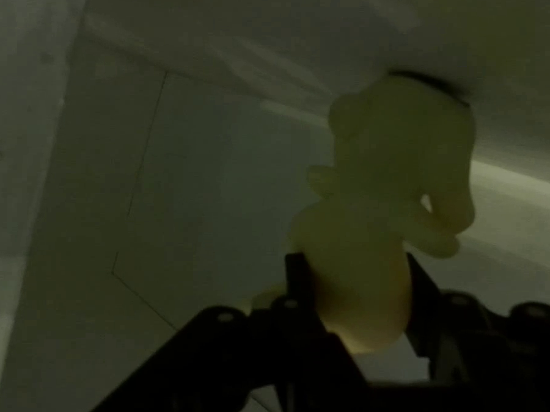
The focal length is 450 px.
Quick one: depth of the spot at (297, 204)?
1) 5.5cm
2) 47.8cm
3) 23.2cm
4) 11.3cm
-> 2
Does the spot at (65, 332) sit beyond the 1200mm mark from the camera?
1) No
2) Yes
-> 1
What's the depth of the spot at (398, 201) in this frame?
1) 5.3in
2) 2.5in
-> 1
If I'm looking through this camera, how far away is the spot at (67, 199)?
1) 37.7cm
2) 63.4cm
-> 2
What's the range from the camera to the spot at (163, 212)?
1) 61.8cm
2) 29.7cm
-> 1
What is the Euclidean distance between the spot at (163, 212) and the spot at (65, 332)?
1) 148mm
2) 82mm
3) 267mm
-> 3
